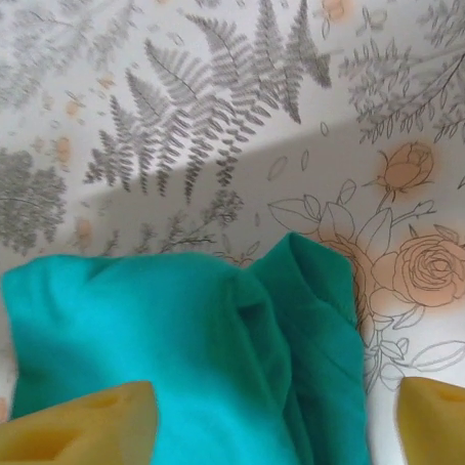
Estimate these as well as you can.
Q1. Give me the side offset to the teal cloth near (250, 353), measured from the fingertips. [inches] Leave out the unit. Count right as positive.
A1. -0.3

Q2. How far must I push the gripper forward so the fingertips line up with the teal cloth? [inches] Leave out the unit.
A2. 1.2

